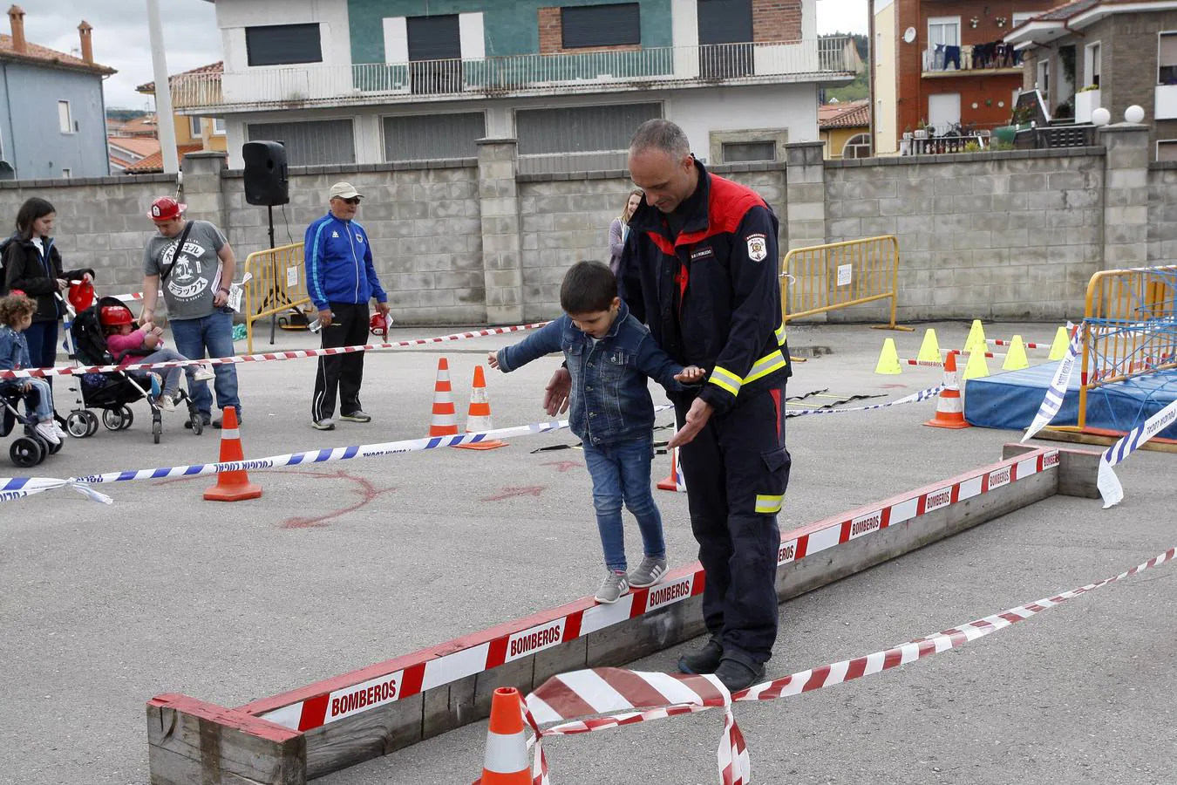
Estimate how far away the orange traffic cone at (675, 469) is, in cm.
784.0
